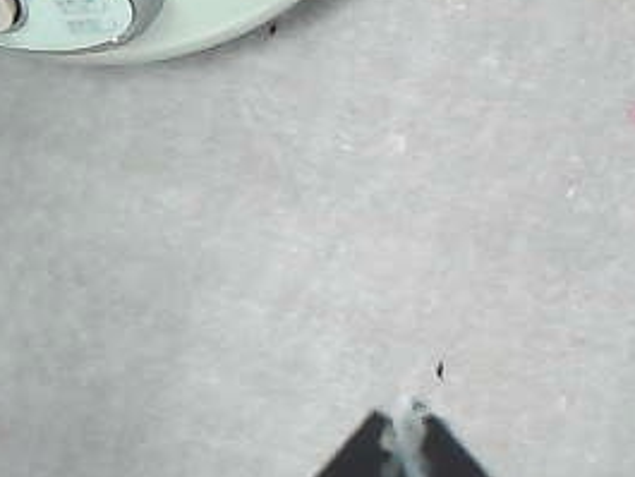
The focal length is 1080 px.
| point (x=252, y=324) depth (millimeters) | 420 |
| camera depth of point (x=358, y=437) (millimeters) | 120 |
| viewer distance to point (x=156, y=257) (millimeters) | 434 |
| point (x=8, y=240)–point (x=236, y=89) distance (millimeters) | 109 |
